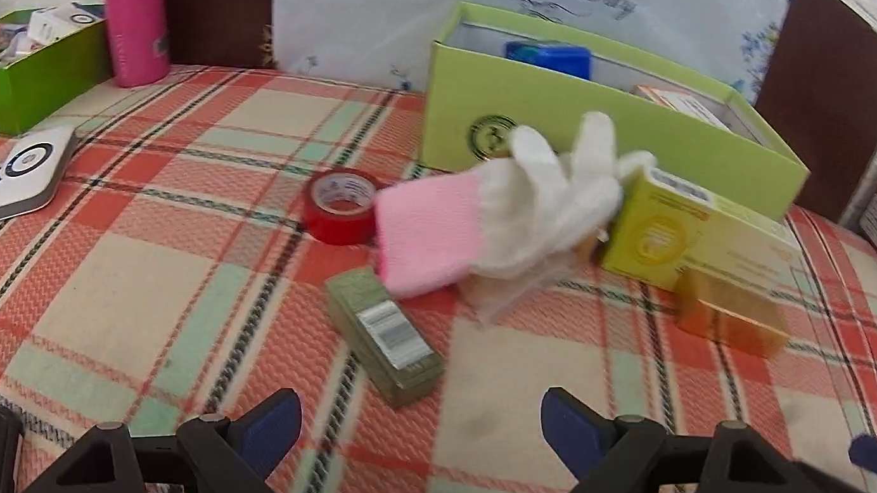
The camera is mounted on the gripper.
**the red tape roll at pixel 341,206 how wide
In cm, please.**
3.9 cm

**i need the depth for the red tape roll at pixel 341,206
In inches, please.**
9.9 in

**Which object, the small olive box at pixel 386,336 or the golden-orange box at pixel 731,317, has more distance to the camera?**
the golden-orange box

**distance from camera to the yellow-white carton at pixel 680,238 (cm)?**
23.6 cm

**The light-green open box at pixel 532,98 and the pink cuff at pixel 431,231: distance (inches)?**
4.2 in

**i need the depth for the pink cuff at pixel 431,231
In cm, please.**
23.1 cm

